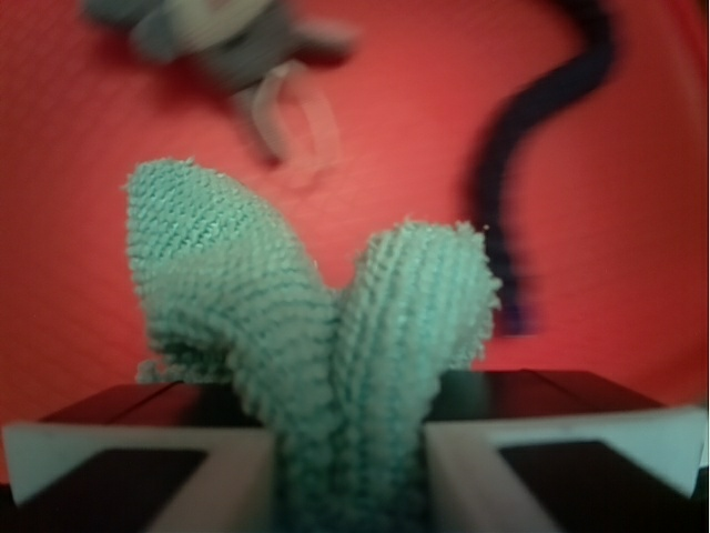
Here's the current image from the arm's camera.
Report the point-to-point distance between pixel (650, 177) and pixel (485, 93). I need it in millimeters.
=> 102 millimeters
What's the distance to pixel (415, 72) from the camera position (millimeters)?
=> 155 millimeters
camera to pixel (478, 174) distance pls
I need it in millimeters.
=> 159 millimeters
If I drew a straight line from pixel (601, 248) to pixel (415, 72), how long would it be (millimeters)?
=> 121 millimeters
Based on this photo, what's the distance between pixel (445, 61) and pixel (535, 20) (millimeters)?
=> 57 millimeters
